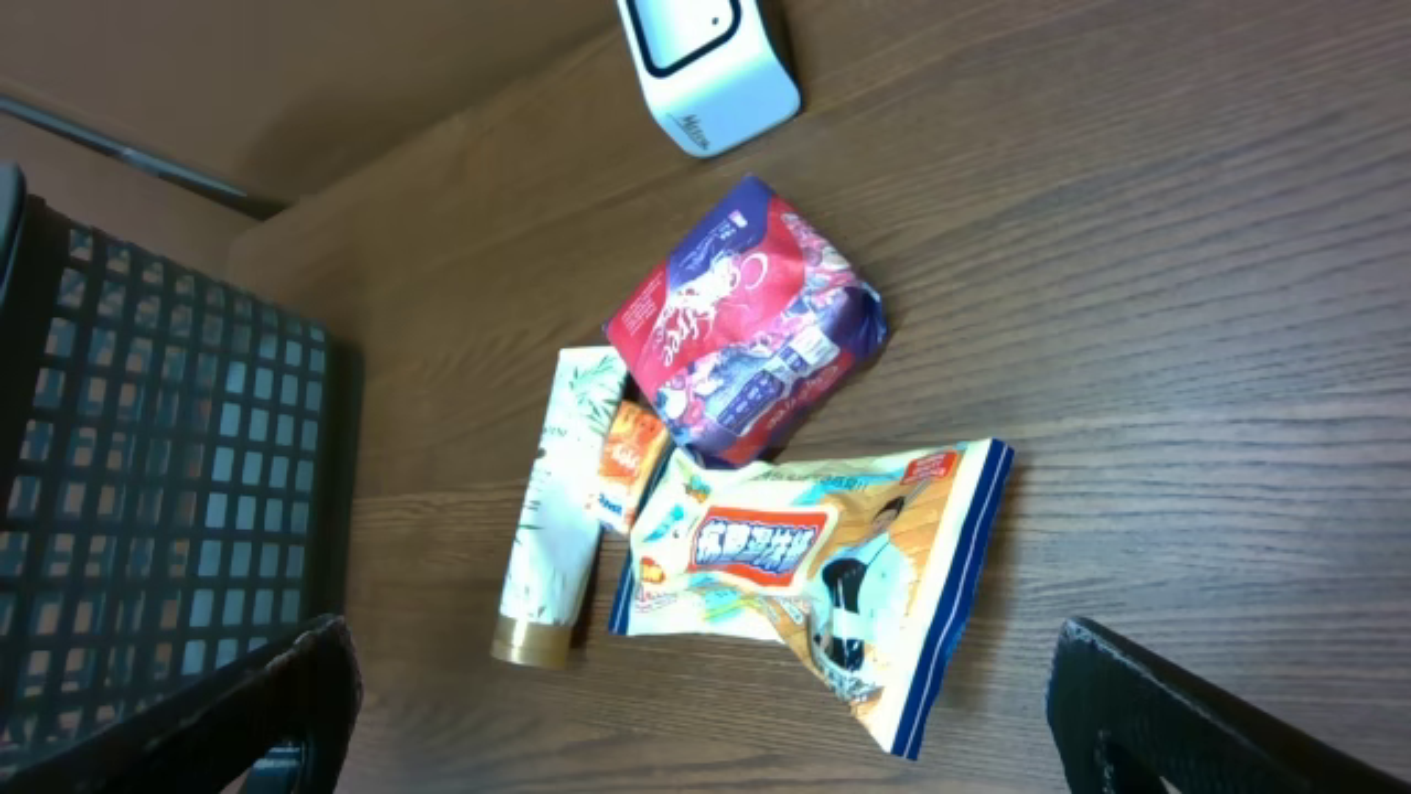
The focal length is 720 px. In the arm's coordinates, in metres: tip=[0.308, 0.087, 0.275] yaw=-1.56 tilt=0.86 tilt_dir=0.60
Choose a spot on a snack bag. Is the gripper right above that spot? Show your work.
Snack bag: pixel (805, 554)
Going straight down, the gripper lands at: (1039, 605)
Error right in the image ≈ -0.090 m
Error up in the image ≈ 0.022 m
Image right, in the arm's axes = (cos(yaw), sin(yaw)) = (cos(-1.56), sin(-1.56)) = (0.011, -1.000)
Image up, in the arm's axes = (-sin(yaw), cos(yaw)) = (1.000, 0.011)
Move = error right × image right + error up × image up = -0.090 × (0.011, -1.000) + 0.022 × (1.000, 0.011) = (0.021, 0.090) m
Target = tip + move = (0.308, 0.087) + (0.021, 0.090) = (0.329, 0.177) m
Length of the move = √(0.021² + 0.090²) = 0.092 m
Lined up (within 0.02 m)? 0.092 ≥ 0.02, so no
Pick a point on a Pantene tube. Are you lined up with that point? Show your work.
Pantene tube: pixel (556, 539)
Going straight down, the gripper lands at: (1039, 605)
Error right in the image ≈ -0.272 m
Error up in the image ≈ 0.034 m
Image right, in the arm's axes = (cos(yaw), sin(yaw)) = (cos(-1.56), sin(-1.56)) = (0.011, -1.000)
Image up, in the arm's axes = (-sin(yaw), cos(yaw)) = (1.000, 0.011)
Move = error right × image right + error up × image up = -0.272 × (0.011, -1.000) + 0.034 × (1.000, 0.011) = (0.031, 0.272) m
Target = tip + move = (0.308, 0.087) + (0.031, 0.272) = (0.339, 0.359) m
Length of the move = √(0.031² + 0.272²) = 0.274 m
Lined up (within 0.02 m)? 0.274 ≥ 0.02, so no
